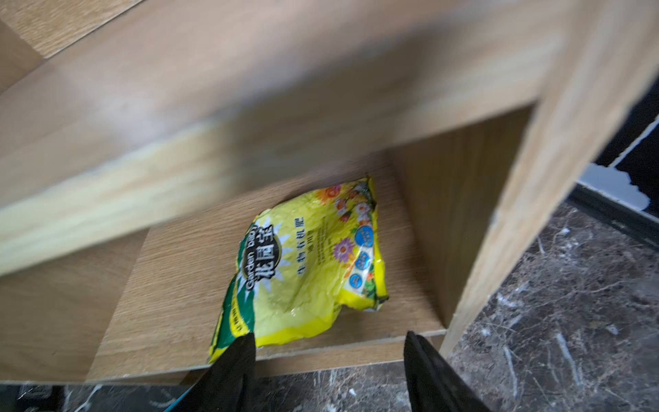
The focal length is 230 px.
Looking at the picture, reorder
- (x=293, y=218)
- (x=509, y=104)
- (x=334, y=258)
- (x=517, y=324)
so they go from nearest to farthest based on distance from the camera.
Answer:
(x=509, y=104)
(x=334, y=258)
(x=293, y=218)
(x=517, y=324)

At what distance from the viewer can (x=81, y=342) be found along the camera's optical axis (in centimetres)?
21.1

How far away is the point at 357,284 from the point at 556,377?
25.4 centimetres

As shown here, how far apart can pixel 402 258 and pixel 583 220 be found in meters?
0.299

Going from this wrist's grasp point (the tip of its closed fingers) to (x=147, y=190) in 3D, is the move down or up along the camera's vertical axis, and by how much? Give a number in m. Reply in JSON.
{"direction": "up", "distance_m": 0.055}

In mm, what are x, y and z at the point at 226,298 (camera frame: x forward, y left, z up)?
(172, 74, -60)

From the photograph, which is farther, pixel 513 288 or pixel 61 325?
pixel 513 288

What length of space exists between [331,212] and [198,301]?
0.469 feet

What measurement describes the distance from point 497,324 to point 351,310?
21.8 cm

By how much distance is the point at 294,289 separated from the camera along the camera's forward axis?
148mm

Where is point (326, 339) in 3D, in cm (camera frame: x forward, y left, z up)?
(14.9, 0.0, -7.7)

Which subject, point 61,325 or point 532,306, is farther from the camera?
point 532,306

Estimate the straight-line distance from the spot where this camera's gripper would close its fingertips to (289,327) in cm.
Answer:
5.4

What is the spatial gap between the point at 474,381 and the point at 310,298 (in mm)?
232

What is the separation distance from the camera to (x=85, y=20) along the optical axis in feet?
0.657

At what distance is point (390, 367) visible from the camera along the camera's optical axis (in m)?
0.277

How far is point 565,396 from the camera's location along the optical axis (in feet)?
0.718

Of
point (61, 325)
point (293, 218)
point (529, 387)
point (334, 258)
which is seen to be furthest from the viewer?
point (529, 387)

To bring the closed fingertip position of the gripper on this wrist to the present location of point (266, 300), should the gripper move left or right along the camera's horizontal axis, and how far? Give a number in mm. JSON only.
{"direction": "left", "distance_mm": 40}

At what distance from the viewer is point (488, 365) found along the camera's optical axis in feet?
0.813

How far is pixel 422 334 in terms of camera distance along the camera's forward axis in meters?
0.136

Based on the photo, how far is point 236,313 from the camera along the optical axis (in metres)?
0.157

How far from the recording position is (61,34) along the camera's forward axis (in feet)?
0.681

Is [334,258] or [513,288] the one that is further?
[513,288]

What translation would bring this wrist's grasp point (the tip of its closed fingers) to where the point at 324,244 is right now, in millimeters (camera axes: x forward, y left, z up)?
(59, 2, 31)

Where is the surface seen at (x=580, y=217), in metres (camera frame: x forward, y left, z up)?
(0.291, -0.321, -0.007)

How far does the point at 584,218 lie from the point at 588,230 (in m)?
0.017
